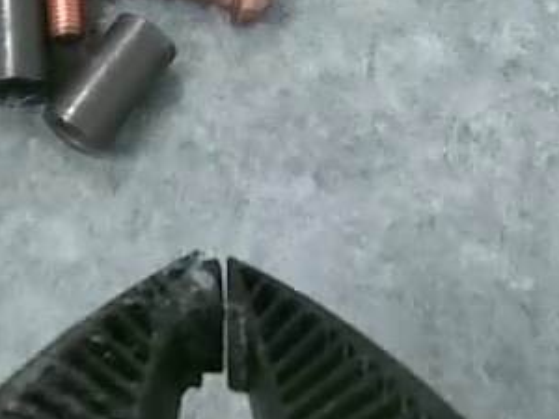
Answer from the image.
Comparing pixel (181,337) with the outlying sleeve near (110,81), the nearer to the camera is pixel (181,337).
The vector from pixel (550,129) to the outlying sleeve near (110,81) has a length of 118 mm.
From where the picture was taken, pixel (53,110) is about 201 mm away.
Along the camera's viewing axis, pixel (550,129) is 229 mm out.
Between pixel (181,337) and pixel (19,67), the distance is 107 mm.
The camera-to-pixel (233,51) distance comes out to 222 mm.
